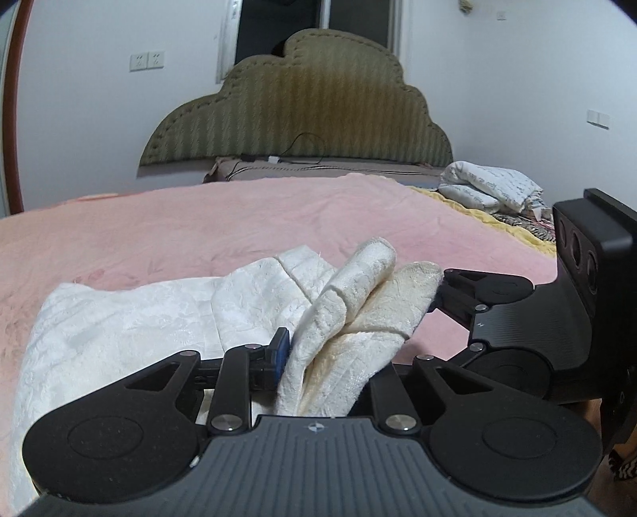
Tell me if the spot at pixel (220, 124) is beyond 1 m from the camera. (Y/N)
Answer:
Y.
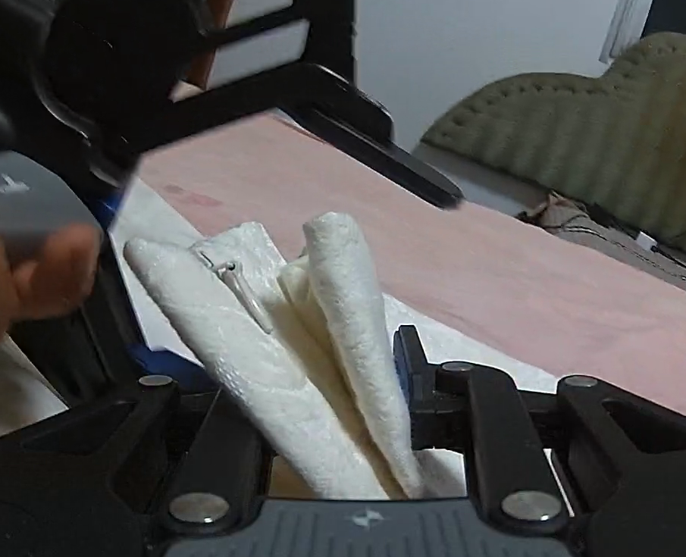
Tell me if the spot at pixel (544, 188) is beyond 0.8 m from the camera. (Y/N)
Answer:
Y.
